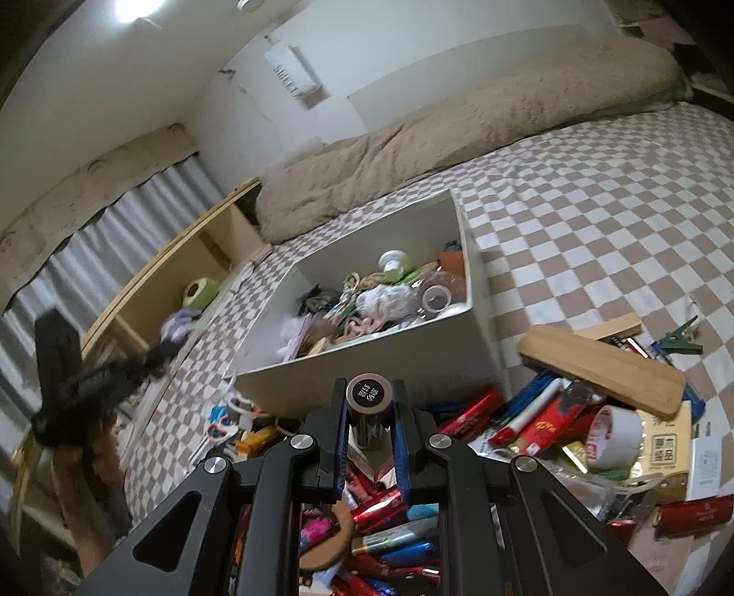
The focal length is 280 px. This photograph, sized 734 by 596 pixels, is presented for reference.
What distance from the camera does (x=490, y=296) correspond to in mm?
324

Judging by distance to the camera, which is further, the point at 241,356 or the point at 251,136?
the point at 251,136

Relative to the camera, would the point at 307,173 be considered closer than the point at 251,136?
Yes

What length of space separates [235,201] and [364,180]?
58.6 cm

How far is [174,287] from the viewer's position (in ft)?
3.162

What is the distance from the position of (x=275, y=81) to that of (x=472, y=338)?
1387 millimetres

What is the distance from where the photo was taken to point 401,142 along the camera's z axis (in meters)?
0.843

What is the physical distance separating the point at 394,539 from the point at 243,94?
1592 mm

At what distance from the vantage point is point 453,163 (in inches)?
30.64

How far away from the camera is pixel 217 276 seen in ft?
3.899

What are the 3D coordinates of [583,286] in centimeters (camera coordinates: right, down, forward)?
(24.4, -3.3, 25.6)

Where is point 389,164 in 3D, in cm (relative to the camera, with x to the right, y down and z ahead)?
(6.5, -51.0, 86.5)

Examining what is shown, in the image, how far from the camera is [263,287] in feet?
2.744

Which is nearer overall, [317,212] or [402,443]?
[402,443]

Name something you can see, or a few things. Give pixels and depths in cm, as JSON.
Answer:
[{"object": "black cap", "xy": [368, 393], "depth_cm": 9.8}]

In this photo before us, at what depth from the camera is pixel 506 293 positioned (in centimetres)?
32.2

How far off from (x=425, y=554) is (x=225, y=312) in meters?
0.889

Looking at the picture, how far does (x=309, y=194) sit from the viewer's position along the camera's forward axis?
38.52 inches
